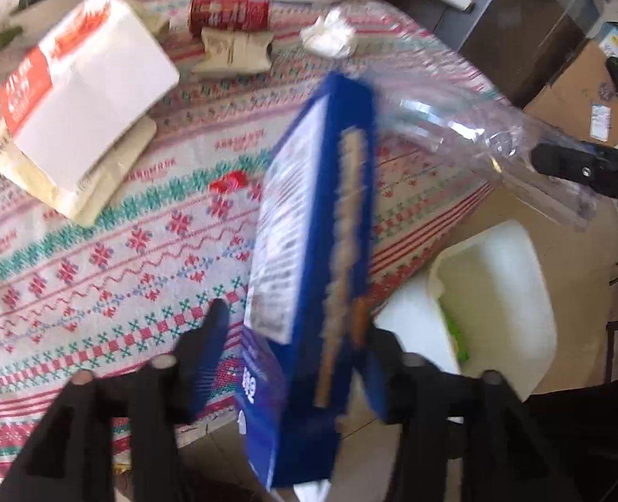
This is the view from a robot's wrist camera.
Which lies at the greater depth: the bin at (527, 277) or pixel (343, 397)?
The bin at (527, 277) is the more distant one.
The tilted blue box at (313, 268) is how far from the camera, in inches?
It's 4 inches away.
Which sits closer to the camera, pixel (151, 286) or pixel (166, 106), in this frame?
Pixel (151, 286) sits closer.
Camera distance of pixel (466, 401), in inches?
It's roughly 3 inches from the lens.
